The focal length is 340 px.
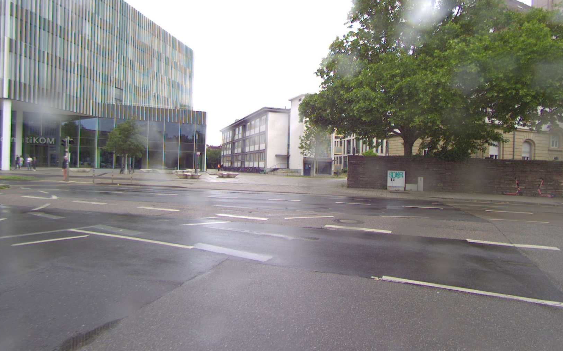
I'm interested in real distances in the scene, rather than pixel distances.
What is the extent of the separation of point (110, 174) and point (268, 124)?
38.5 meters

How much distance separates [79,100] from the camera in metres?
48.4

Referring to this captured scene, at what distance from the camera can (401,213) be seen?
9701 mm

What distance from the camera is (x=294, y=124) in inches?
2270

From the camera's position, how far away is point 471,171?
23860 millimetres

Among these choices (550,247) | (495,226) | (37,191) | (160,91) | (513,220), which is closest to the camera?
(550,247)

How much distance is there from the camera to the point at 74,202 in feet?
31.9

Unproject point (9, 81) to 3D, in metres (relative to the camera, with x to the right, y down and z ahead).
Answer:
(-31.85, -10.60, 38.43)

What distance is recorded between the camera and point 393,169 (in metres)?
24.3

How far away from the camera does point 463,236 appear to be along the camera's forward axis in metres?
7.12

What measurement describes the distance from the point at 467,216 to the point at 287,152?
51621mm

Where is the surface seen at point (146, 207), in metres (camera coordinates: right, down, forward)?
(-3.73, 0.85, 9.27)

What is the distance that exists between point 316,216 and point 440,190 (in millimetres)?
16177

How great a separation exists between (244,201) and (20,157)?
44061 millimetres

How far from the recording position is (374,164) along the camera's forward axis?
2492 centimetres

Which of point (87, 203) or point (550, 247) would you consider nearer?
point (550, 247)

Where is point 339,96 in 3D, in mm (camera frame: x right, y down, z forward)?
(3942, -5256, 23544)

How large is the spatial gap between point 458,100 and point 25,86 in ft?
153

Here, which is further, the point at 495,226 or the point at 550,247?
the point at 495,226

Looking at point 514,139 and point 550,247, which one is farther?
point 514,139

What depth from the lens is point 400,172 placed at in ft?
79.2

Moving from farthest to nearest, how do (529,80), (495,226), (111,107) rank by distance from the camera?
(111,107) → (529,80) → (495,226)

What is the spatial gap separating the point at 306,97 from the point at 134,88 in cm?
4479
